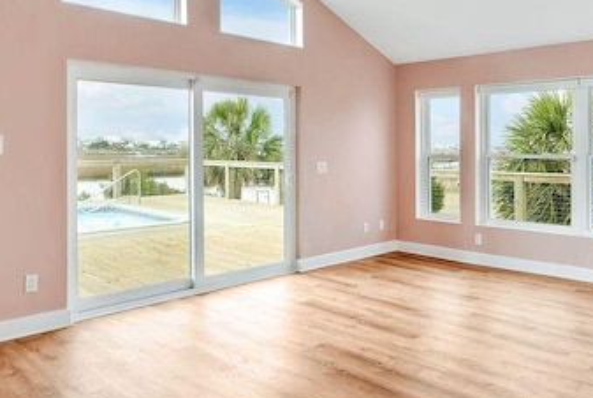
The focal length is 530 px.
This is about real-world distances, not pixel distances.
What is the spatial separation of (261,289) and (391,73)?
11.0 ft

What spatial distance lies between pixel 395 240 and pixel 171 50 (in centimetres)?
383

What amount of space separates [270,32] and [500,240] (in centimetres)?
346

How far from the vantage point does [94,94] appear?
4430 mm

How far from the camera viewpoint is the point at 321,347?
3.72 meters

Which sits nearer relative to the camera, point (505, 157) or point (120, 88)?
point (120, 88)

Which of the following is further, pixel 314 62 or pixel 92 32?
pixel 314 62

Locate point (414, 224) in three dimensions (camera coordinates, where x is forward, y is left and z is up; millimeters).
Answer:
(6858, -1546, -314)

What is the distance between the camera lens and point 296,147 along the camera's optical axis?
19.1ft

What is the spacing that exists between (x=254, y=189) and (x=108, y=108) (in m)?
1.66

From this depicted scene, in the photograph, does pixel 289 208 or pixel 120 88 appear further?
pixel 289 208

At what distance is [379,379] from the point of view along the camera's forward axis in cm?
320

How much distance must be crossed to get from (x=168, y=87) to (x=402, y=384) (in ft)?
10.5

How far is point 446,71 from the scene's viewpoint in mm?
6302

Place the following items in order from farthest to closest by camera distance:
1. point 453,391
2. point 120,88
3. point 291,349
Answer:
1. point 120,88
2. point 291,349
3. point 453,391

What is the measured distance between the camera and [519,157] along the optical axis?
5.83 meters

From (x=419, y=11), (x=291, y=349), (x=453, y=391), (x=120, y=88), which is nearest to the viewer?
(x=453, y=391)

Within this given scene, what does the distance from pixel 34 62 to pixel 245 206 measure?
2320 millimetres

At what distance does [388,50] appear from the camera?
21.4ft

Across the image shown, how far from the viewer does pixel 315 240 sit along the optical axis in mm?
6050

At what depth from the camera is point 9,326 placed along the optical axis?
4.05 metres

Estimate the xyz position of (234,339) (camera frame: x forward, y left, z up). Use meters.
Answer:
(3.94, 0.42, -0.98)

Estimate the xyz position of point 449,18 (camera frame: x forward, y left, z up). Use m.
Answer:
(5.38, -1.63, 1.91)
